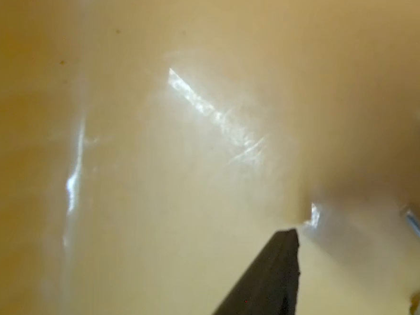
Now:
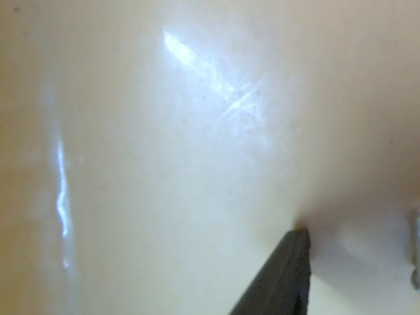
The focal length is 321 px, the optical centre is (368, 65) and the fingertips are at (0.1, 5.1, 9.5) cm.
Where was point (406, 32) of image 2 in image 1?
[388, 114]
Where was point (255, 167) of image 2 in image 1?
[247, 211]
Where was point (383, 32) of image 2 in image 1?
[369, 112]
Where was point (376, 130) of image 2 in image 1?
[357, 190]
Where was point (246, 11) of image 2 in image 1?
[256, 81]
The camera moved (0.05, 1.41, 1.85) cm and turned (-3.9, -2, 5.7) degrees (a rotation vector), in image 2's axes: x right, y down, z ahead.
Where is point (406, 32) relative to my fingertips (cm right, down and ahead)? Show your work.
Same point in image 1: (388, 114)
Lens distortion: small, but non-square pixels can throw off triangulation
Depth ≈ 8.4 cm
Right of the camera = (x - centre x) · depth / focal length = (406 - 368) · 8.4 / 321 = 1.0 cm
Down from the camera = (y - centre y) · depth / focal length = (32 - 65) · 8.4 / 321 = -0.9 cm
From the fingertips = (right, down, depth) - fingertips = (1.0, -0.9, 8.4) - (0.1, 5.1, 9.5) = (0.9, -6.0, -1.1) cm
Between the fingers? no
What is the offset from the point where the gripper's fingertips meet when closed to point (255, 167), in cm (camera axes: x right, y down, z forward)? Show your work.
Same point in image 1: (247, 211)
Lens distortion: small, but non-square pixels can throw off triangulation
Depth ≈ 9.2 cm
Right of the camera ≈ -3.2 cm
Down from the camera ≈ 2.7 cm
From the fingertips = (right, down, depth) - fingertips = (-3.2, 2.7, 9.2) - (0.1, 5.1, 9.5) = (-3.3, -2.4, -0.3) cm
Between the fingers? no
